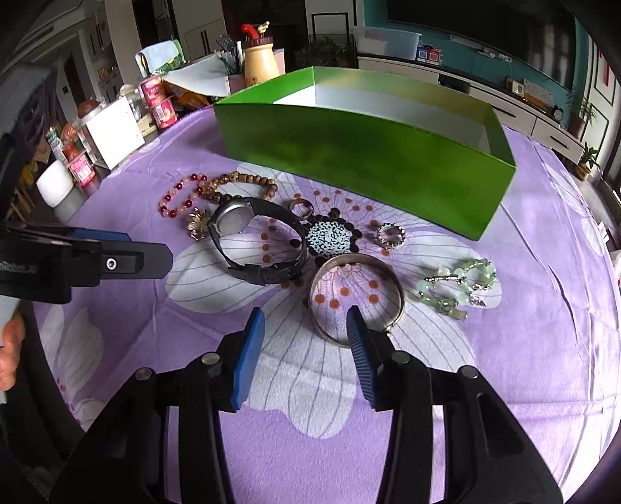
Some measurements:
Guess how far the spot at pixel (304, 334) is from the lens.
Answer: 133 mm
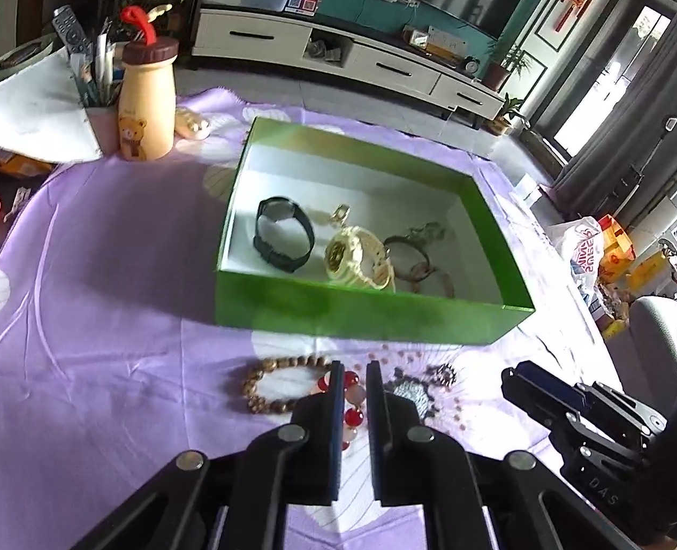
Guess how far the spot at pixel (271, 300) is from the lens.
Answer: 219 mm
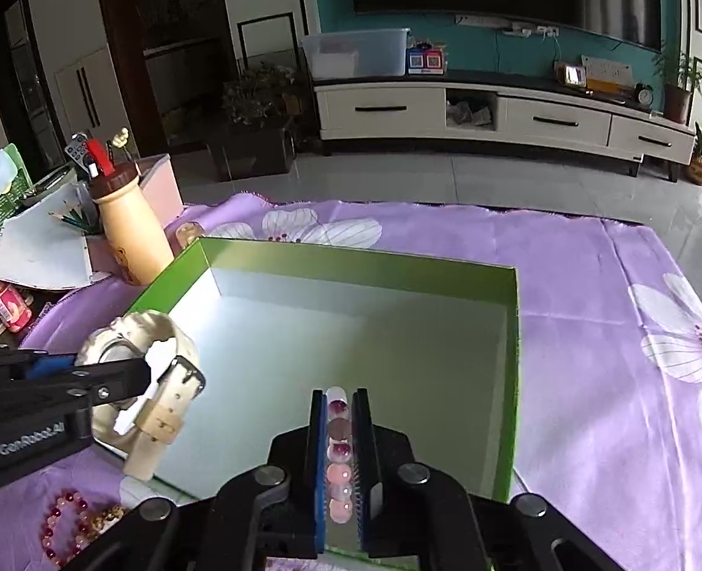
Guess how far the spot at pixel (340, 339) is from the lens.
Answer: 313 mm
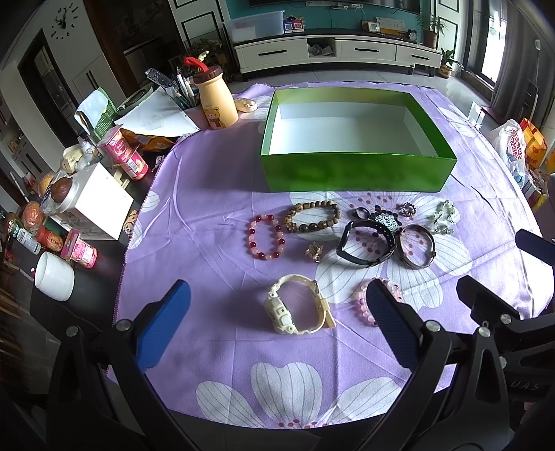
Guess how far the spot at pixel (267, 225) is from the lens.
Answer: 288 mm
